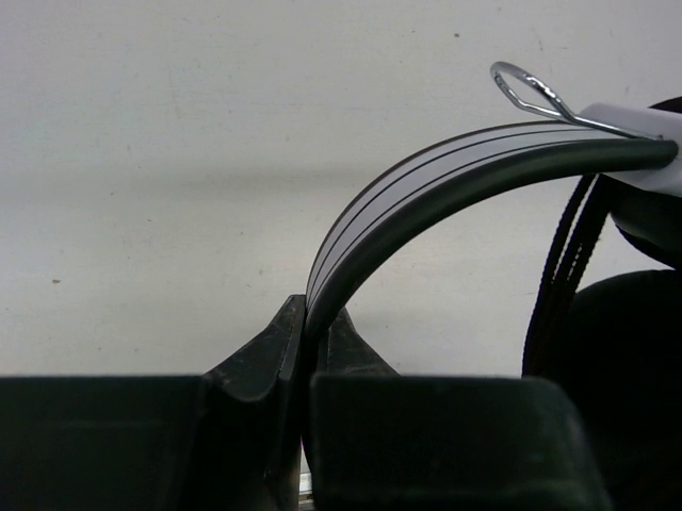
Operator: What's the depth to the spot at column 192, row 50 in inches? Use a full sentence.
Robot: Measured from the camera, the spot at column 192, row 50 is 18.4 inches away.
Operator: Camera-wise, the thin black headband at pixel column 426, row 181 or the spot at column 156, row 159, which is closer? Use a full sentence.
Robot: When the thin black headband at pixel column 426, row 181 and the spot at column 156, row 159 are compared by distance to the camera, the closer is the thin black headband at pixel column 426, row 181.
Operator: How far away does the spot at column 181, row 228 sit from the point where this was shot in inches? Use a full sentence.
Robot: Measured from the camera, the spot at column 181, row 228 is 17.1 inches away.
Operator: How far from the camera would you say the spot at column 532, row 54 is in inches? Use a full sentence.
Robot: The distance from the camera to the spot at column 532, row 54 comes out to 20.7 inches.
Operator: When you look at this photo, can you tell me which of the two, the spot at column 487, row 265 or the spot at column 299, row 331, is positioned farther away from the camera that took it? Use a full sentence.
Robot: Between the spot at column 487, row 265 and the spot at column 299, row 331, the object deeper in the scene is the spot at column 487, row 265.
Operator: i need the depth for the spot at column 78, row 285
Use inches. Use a full sentence.
Robot: The z-distance from the camera to the spot at column 78, row 285 is 16.2 inches.
